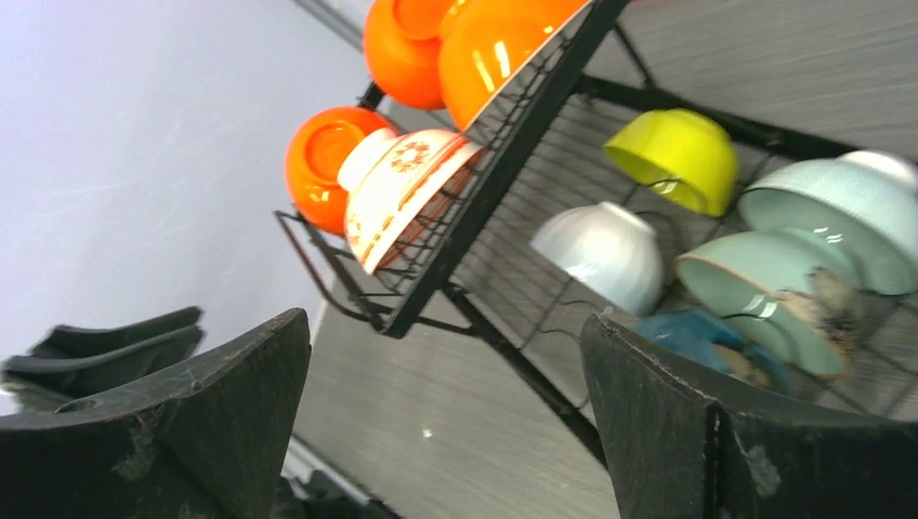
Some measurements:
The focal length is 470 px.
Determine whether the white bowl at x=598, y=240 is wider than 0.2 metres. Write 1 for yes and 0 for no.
0
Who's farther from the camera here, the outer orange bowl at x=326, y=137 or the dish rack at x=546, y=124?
The outer orange bowl.
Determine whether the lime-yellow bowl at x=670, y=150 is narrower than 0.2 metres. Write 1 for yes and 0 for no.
1
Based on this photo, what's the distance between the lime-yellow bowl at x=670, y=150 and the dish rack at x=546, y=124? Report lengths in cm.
13.2 centimetres.
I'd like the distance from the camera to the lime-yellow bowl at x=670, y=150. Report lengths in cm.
35.1 centimetres.
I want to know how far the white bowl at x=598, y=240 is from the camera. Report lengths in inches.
14.4 inches.
